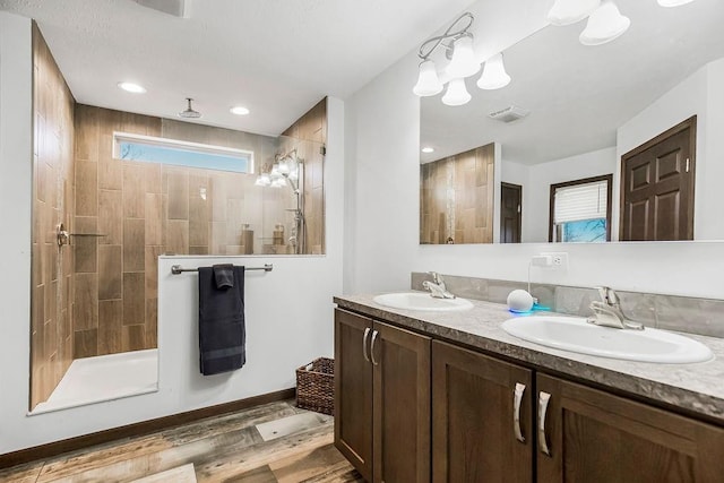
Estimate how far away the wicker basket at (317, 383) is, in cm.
240.6
